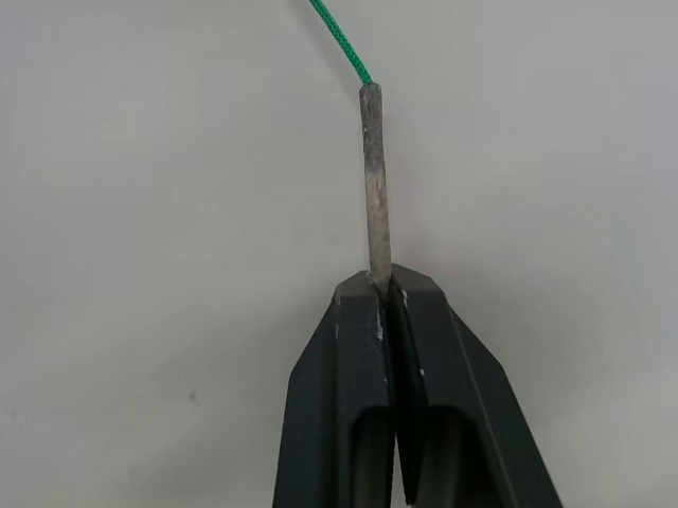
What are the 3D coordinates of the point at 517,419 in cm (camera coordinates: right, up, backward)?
(2.6, -2.5, -6.0)

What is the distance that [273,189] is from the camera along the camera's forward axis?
10.4 cm

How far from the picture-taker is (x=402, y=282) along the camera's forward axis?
83 mm

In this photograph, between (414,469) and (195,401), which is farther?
(195,401)

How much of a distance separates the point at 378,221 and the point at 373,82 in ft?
0.110

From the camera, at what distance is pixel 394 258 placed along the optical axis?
0.104m

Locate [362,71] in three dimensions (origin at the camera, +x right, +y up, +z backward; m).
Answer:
(0.006, 0.043, -0.099)

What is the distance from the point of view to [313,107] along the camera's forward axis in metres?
0.103

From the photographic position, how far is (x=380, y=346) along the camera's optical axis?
0.067 meters

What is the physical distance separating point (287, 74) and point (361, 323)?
0.223ft

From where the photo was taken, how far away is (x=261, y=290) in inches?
4.06

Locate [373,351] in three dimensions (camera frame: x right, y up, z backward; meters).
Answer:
(0.005, -0.016, -0.065)

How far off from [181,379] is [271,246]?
0.039 m

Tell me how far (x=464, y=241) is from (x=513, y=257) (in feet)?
0.046

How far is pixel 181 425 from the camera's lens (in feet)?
0.329

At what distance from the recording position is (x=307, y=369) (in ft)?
0.218

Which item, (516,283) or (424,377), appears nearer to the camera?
(424,377)

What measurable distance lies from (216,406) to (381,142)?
75mm

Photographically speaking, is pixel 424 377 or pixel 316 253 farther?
pixel 316 253

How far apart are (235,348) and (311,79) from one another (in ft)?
0.228

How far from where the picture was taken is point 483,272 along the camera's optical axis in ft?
0.344
